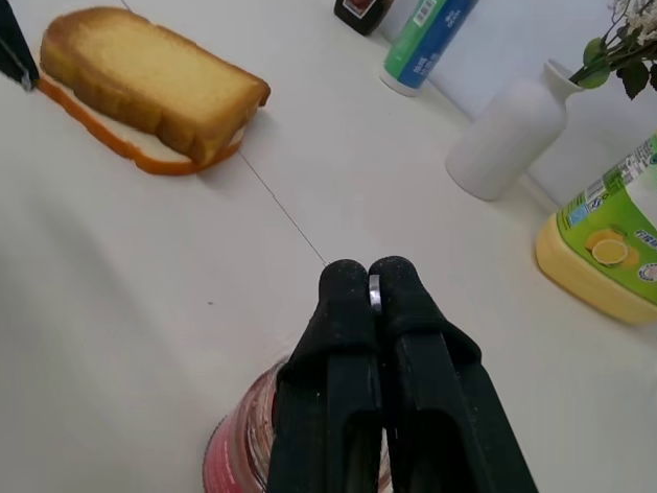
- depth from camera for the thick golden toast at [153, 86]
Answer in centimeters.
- Roughly 26.6 centimeters
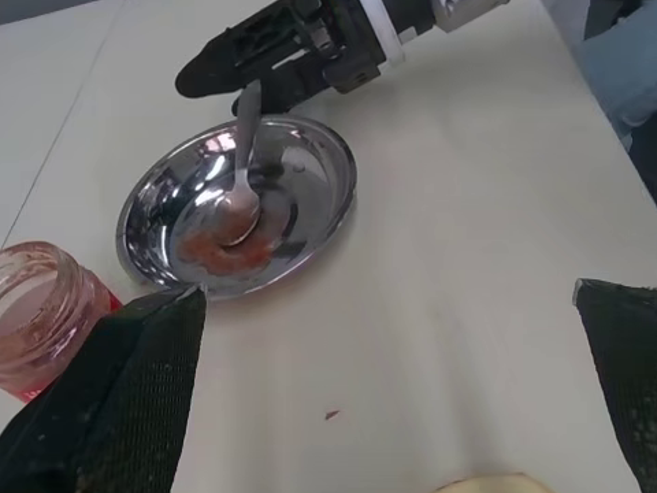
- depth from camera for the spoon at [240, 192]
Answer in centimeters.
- Roughly 33.4 centimeters
